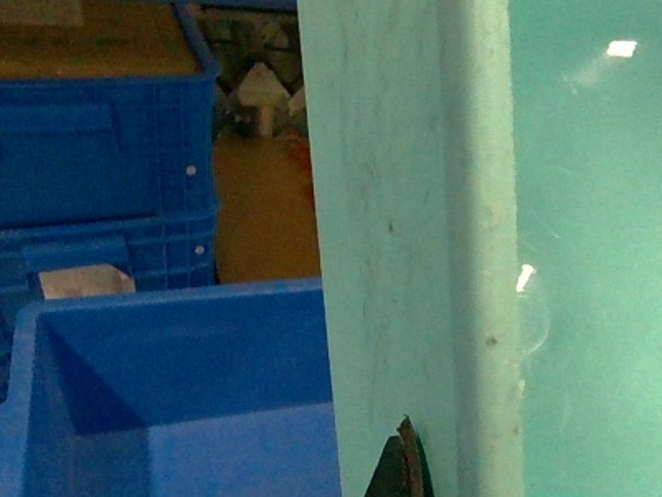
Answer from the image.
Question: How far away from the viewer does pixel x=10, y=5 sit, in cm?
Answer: Pixel x=10, y=5 sits about 77.0 cm away.

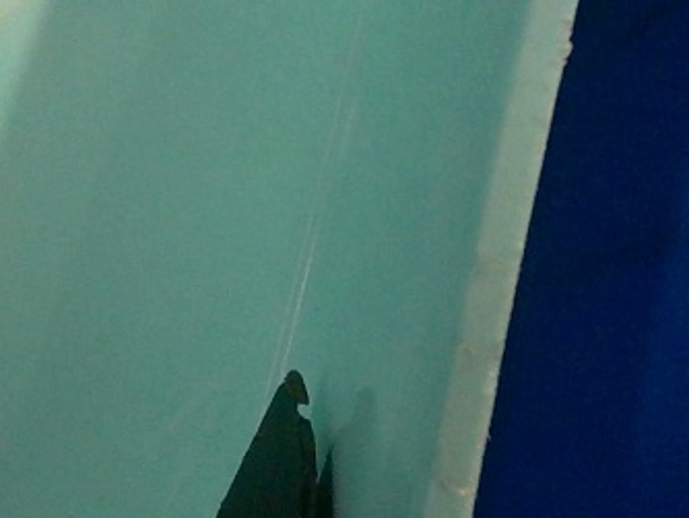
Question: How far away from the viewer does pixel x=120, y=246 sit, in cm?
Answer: Pixel x=120, y=246 sits about 15.3 cm away.

